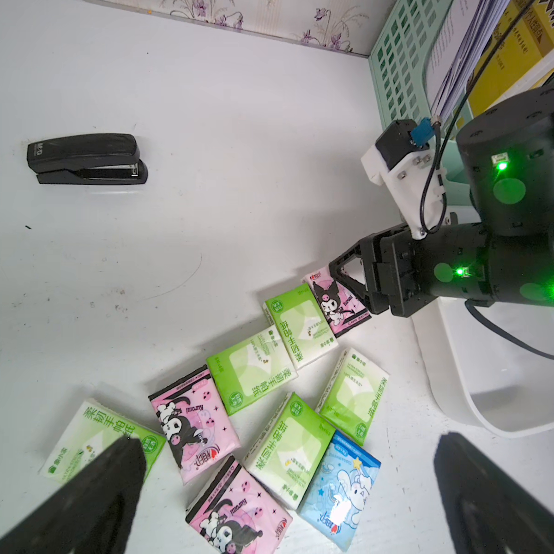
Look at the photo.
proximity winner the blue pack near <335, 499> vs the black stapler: the blue pack
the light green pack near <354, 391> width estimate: 2in
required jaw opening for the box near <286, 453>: 2in
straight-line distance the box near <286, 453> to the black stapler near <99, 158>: 13in
